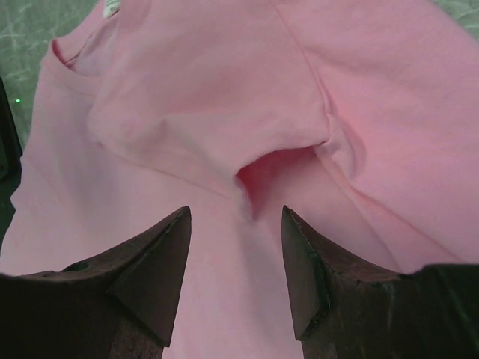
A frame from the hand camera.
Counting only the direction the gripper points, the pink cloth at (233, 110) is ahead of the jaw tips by three inches.
